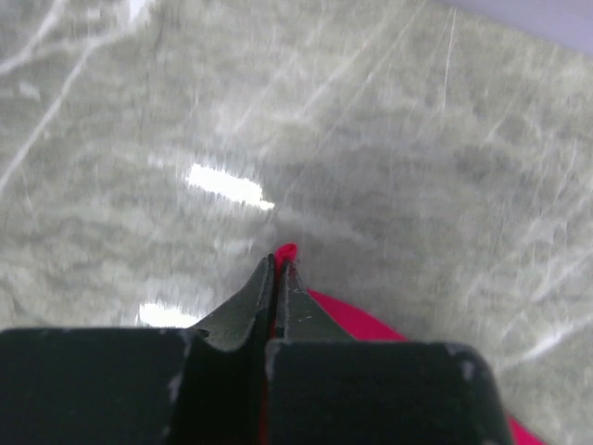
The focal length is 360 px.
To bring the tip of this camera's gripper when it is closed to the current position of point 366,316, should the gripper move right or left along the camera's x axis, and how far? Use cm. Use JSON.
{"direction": "right", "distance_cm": 3.7}

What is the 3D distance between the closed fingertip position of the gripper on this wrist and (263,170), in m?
0.04

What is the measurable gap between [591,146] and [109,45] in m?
0.20

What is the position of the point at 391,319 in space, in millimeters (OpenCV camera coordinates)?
(42, 41, 156)

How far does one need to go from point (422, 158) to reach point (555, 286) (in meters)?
0.08

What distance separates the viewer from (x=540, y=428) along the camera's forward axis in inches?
6.34

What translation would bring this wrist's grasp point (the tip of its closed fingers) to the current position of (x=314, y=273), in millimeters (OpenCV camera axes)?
(14, 3, 5)

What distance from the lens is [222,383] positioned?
0.05 m

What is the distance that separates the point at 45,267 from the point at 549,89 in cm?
22.4

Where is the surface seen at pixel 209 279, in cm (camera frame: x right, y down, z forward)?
(-3.6, 2.3, 15.4)

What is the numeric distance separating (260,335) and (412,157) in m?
0.10

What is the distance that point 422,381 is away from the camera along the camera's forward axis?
31 millimetres

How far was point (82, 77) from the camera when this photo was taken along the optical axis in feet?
0.48

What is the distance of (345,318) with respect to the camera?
15.4 cm

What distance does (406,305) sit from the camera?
0.511 feet

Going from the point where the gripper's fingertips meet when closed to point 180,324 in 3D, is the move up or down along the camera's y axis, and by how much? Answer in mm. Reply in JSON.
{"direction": "down", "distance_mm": 25}

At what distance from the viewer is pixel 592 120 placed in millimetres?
149

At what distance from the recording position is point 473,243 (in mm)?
153

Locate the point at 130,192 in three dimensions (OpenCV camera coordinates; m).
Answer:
(-0.069, -0.014, 0.151)

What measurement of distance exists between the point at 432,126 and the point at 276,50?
2.78 inches

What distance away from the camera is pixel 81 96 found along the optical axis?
0.15m
